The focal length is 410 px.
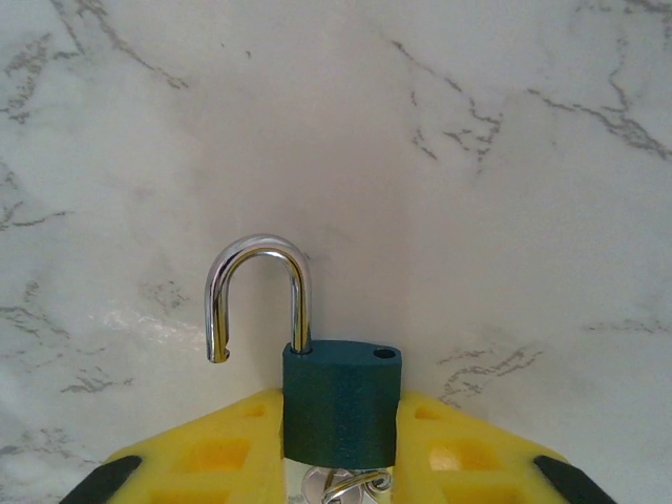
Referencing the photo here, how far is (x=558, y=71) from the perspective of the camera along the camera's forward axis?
79 millimetres

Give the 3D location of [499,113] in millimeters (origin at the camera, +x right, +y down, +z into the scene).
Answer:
(32, -28, 81)

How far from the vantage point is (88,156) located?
0.278 feet

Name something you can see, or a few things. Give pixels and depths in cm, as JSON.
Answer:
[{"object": "dark green padlock", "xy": [341, 401], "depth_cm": 8.2}]

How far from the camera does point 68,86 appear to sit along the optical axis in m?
0.082

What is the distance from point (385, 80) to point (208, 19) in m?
0.036

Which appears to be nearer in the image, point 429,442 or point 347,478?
point 429,442

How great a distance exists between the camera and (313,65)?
0.262 ft

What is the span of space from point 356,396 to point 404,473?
0.060ft

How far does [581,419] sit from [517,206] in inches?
2.07

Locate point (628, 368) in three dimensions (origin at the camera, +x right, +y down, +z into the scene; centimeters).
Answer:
(6.5, 2.5, 9.1)

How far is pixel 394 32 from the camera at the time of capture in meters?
0.078

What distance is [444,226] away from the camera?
8.6 centimetres

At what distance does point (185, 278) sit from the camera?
0.090 m

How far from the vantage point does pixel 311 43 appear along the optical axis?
0.079 m

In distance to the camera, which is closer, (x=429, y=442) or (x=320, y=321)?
(x=429, y=442)

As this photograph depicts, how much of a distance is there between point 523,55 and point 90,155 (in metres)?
0.089
